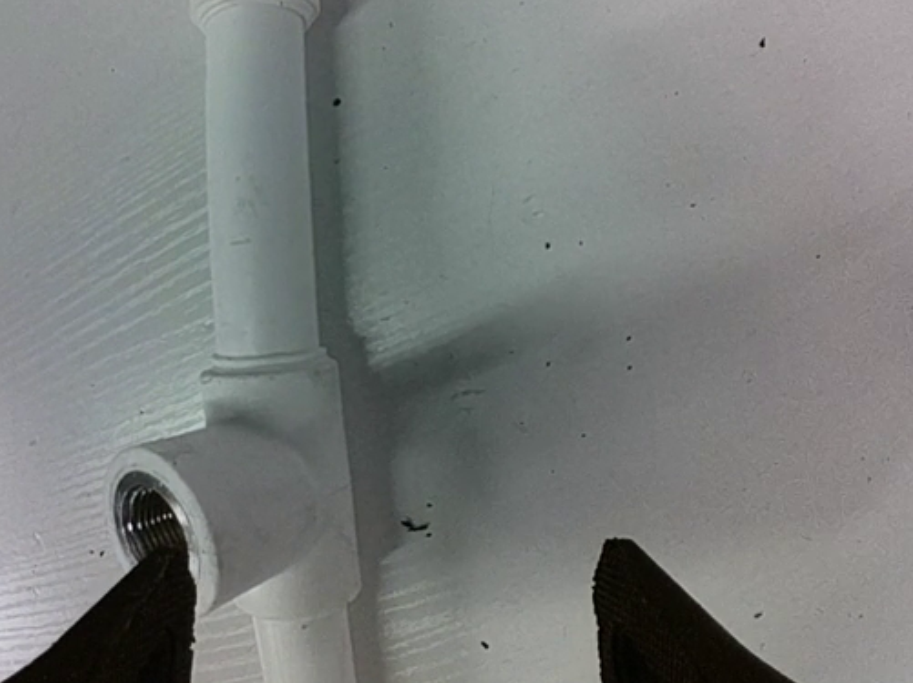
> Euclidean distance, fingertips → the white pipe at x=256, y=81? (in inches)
4
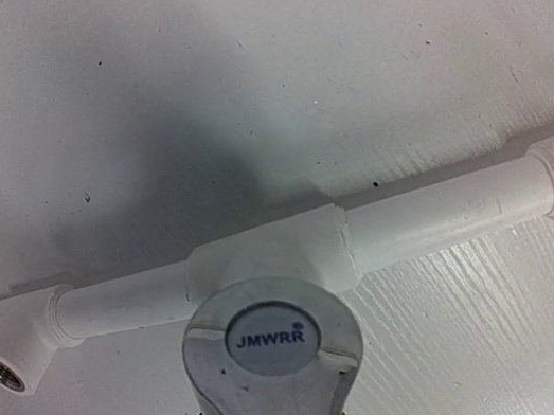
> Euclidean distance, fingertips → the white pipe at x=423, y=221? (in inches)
3
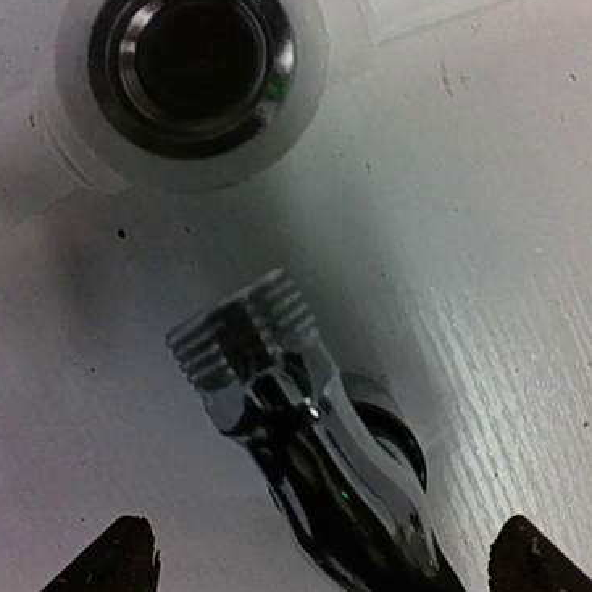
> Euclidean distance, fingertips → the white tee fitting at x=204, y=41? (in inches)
3
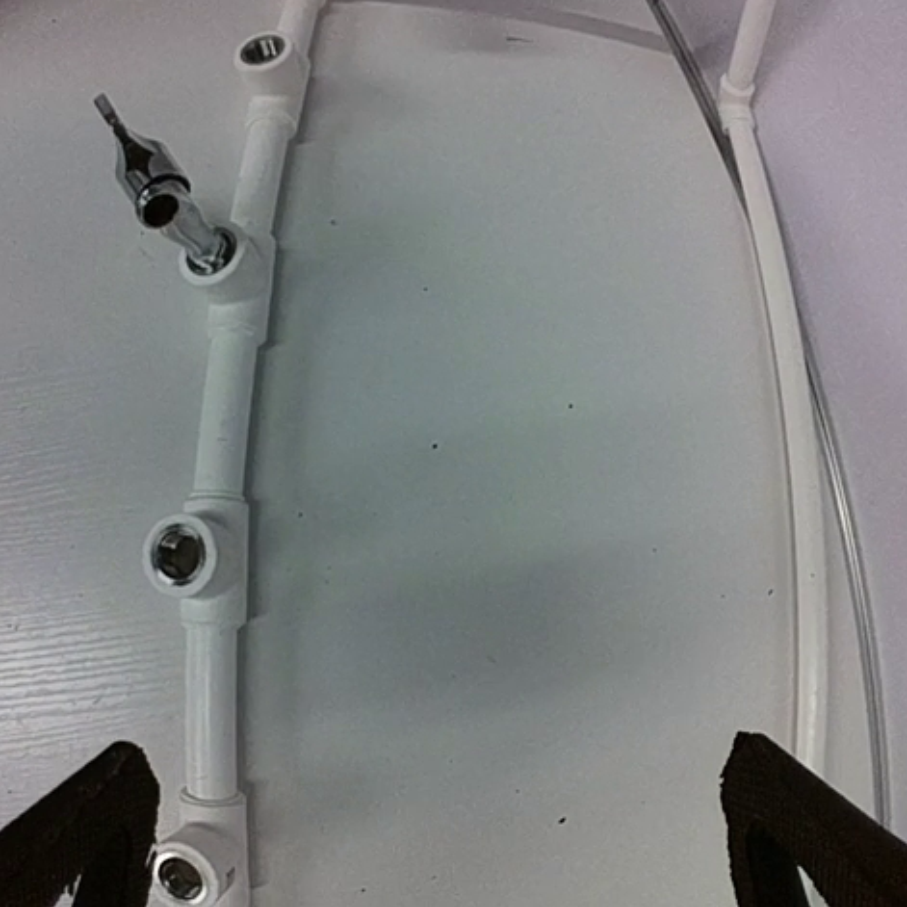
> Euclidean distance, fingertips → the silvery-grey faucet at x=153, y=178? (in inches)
11
